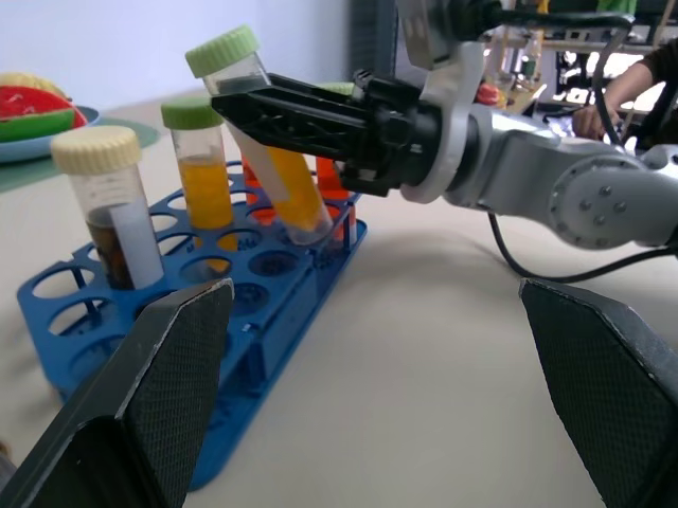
**From this vantage point, how far off is the green-capped yellow tube at (202, 175) in centimetres?**
24.8 centimeters

**is the spot at (230, 211) more distant from the lens than the tan-capped brown tube at (96, 206)
Return a boolean.**
true

**From where this photo was taken, how far away is the spot at (311, 181) in centimetres?**
24.1 centimeters

**Please report the distance between the lens and the spot at (239, 236). Report lengths in centimetres.**
26.3 centimeters

